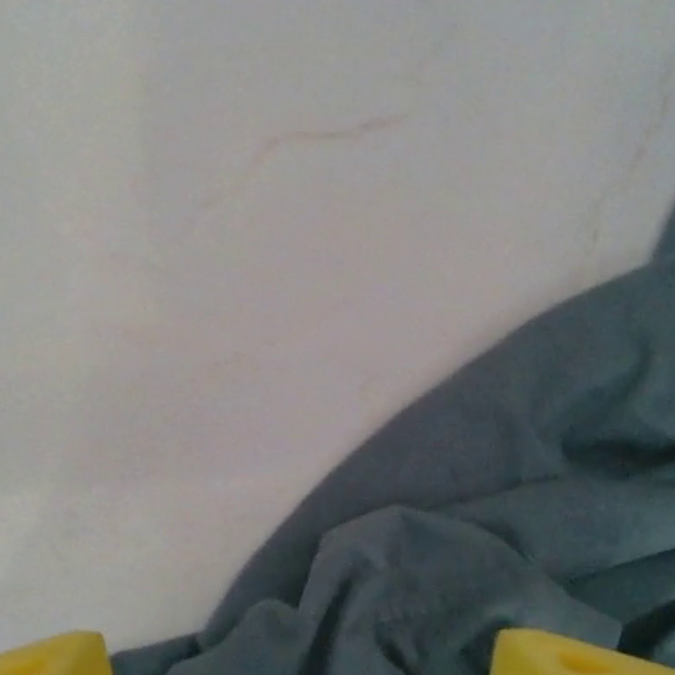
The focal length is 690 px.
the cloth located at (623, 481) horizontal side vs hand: right
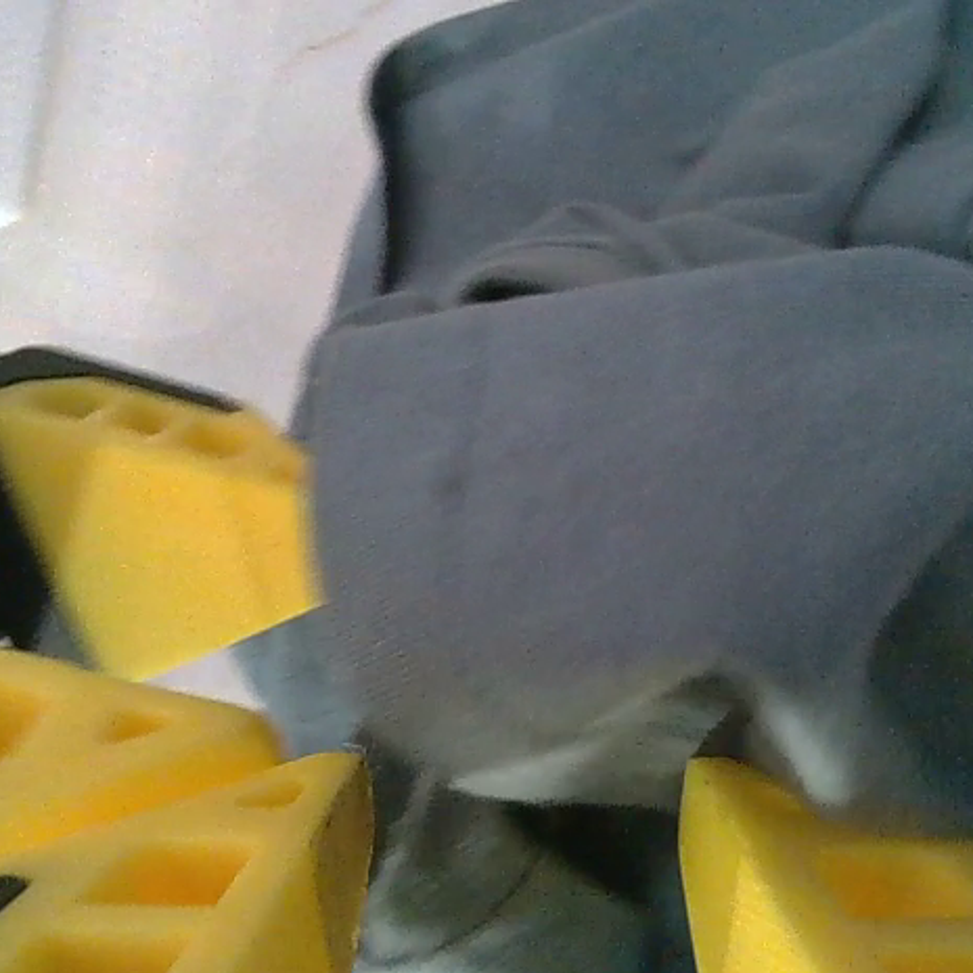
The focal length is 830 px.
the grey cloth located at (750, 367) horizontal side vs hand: right
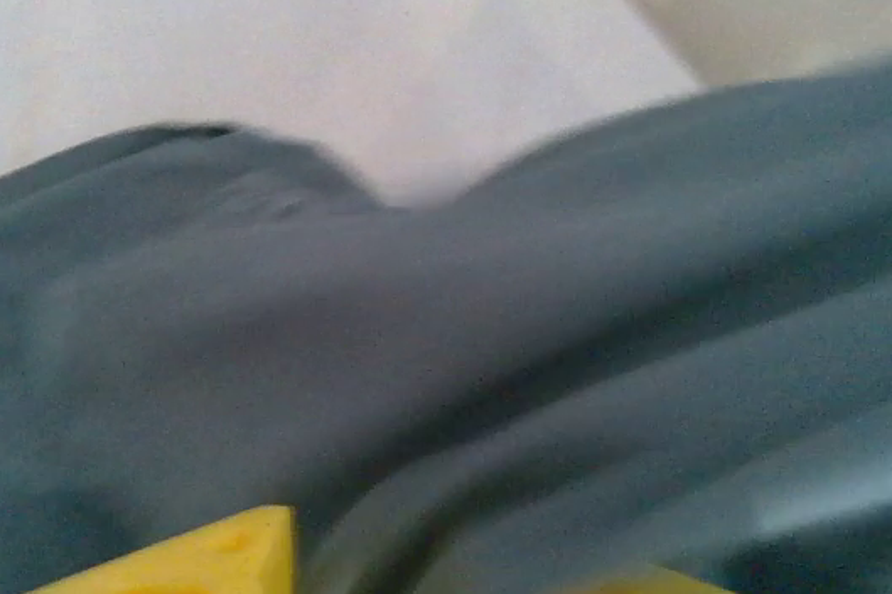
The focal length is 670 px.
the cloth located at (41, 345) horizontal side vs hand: left
